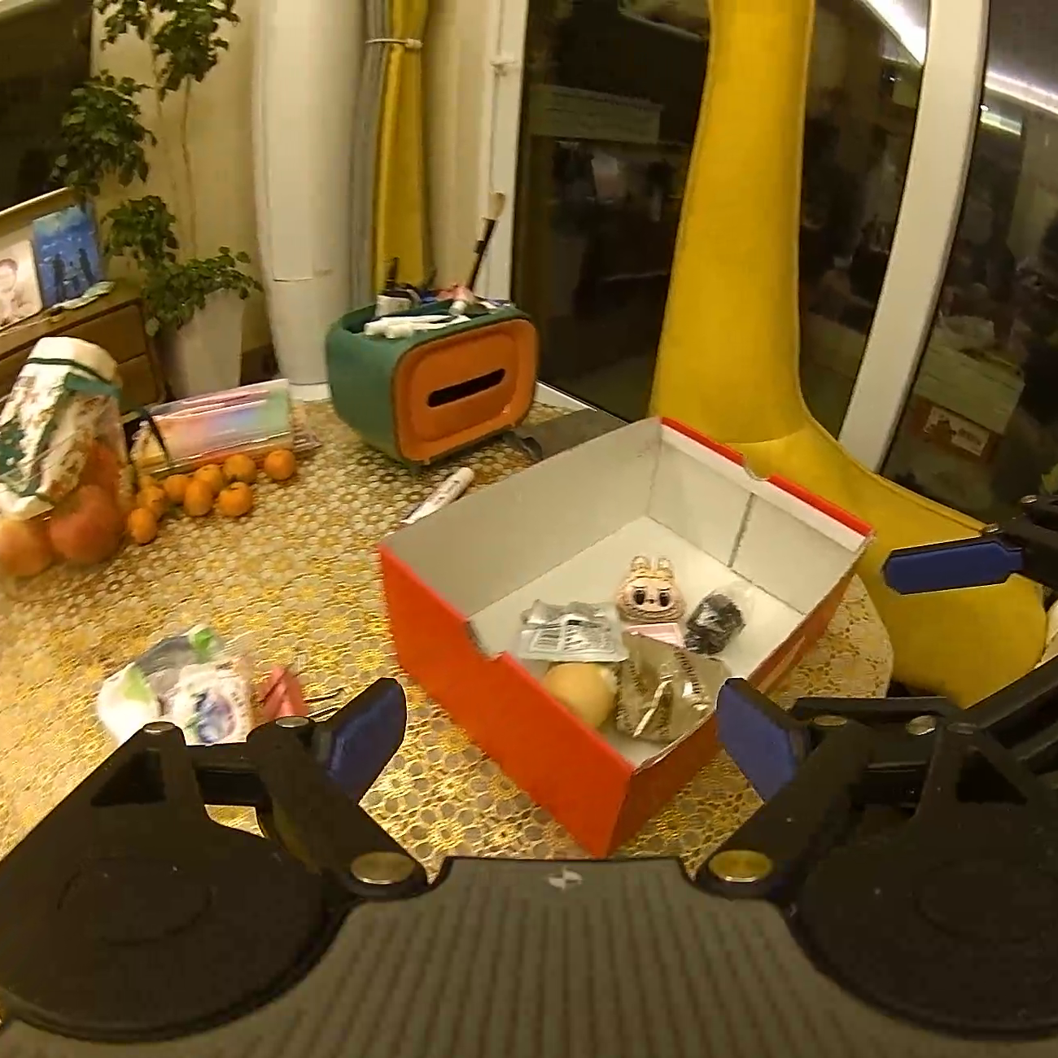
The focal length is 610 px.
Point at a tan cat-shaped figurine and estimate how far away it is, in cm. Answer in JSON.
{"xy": [648, 596], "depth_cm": 45.7}
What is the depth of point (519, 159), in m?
1.40
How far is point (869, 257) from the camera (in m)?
1.14
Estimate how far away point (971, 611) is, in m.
0.67
